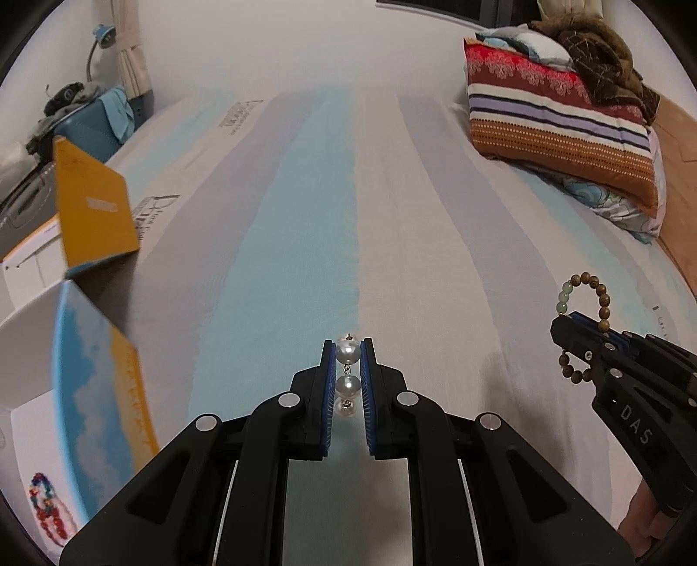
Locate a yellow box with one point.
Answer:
(93, 218)

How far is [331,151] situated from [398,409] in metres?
0.564

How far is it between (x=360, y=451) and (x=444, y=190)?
448 millimetres

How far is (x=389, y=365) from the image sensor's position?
231mm

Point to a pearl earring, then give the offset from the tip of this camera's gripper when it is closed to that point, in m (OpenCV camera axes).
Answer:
[347,353], offset (0.001, -0.004, -0.011)

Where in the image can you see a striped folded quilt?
(557, 131)

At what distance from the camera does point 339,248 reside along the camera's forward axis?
328mm

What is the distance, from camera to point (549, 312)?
0.274m

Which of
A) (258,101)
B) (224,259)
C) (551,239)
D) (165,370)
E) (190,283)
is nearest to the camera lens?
(165,370)

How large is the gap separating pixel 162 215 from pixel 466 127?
2.898 feet

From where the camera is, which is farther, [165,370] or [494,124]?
[494,124]

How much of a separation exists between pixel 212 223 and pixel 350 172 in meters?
0.261

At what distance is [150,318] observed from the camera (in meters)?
0.241

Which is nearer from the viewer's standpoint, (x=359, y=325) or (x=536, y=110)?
(x=359, y=325)

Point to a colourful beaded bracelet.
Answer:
(46, 510)

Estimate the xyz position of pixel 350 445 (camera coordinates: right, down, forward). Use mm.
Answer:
(3, 124, 184)

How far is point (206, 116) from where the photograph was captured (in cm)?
68.1

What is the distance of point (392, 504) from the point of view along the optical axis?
15.3 centimetres

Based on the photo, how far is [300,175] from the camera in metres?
0.452

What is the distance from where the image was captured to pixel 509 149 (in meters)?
0.565

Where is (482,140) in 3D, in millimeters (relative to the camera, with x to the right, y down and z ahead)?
(379, -405, 598)
